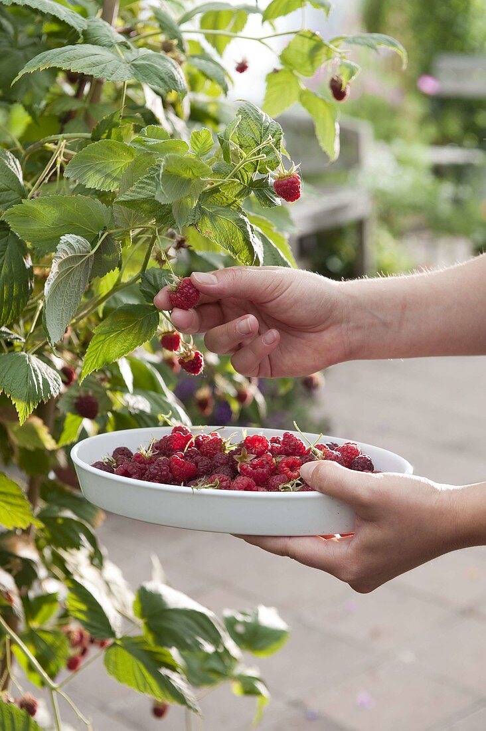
est. length of the shallow ceramic bowl near (x=211, y=499) (m)	0.3
